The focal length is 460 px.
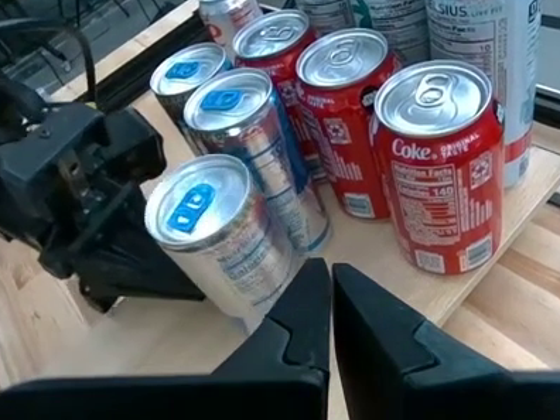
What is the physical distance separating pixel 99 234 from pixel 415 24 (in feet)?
0.72

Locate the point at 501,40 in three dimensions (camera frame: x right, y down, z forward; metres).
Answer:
(0.111, -0.085, 0.222)

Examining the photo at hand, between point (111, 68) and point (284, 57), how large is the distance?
53.2 cm

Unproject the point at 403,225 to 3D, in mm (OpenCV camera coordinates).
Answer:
(71, 9, 261)

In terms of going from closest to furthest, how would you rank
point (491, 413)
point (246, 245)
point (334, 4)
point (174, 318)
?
point (491, 413)
point (246, 245)
point (334, 4)
point (174, 318)

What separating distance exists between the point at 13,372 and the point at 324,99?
373 mm

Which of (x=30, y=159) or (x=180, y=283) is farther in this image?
(x=180, y=283)

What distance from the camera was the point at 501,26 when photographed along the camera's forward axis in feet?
0.71

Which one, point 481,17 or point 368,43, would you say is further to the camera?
point 368,43

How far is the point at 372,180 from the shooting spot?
0.956 ft

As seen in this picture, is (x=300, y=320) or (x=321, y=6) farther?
(x=321, y=6)

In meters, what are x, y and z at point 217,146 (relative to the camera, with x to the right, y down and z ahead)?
(-0.031, -0.031, 0.226)

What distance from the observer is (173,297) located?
0.930 feet

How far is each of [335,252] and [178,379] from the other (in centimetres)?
29.7

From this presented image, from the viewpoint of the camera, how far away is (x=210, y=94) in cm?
23.6

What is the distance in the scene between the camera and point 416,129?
207 mm

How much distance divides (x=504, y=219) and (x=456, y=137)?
0.13 meters

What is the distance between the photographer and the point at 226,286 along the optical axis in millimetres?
221

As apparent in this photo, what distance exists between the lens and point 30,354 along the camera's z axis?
42.6 cm

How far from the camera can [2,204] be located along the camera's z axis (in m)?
0.27

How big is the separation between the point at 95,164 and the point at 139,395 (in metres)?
0.26

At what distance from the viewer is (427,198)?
22.8 cm

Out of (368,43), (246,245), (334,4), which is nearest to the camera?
(246,245)
